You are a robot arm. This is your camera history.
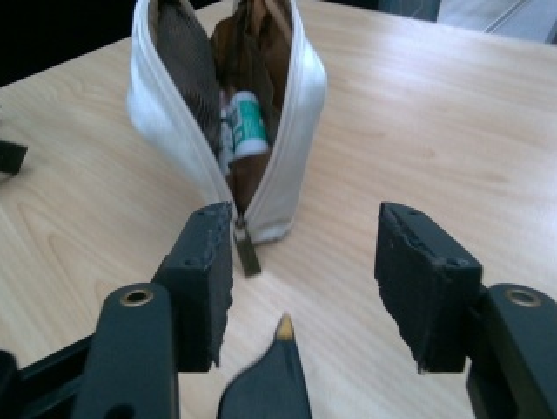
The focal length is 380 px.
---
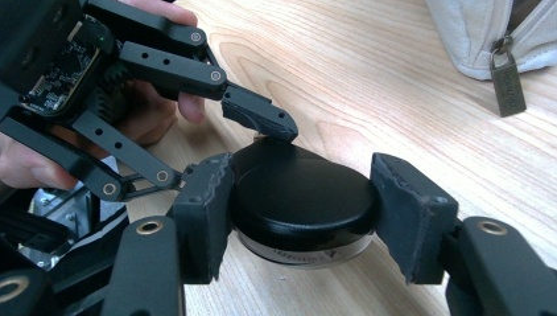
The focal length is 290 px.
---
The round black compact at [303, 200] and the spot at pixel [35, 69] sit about 0.123 meters from each other.
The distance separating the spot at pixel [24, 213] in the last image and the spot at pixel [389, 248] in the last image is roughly 1.490 meters.
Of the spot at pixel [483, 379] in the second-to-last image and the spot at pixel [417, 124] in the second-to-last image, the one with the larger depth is the spot at pixel [417, 124] in the second-to-last image.
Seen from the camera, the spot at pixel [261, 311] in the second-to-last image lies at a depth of 0.197 meters.
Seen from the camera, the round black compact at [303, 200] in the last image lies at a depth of 0.085 meters.
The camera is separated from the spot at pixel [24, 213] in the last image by 1.130 meters.
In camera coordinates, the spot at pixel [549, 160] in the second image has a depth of 0.111 meters.
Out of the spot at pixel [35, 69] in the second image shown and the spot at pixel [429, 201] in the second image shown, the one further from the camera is the spot at pixel [35, 69] in the second image shown.
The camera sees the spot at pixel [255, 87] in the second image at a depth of 0.205 meters.
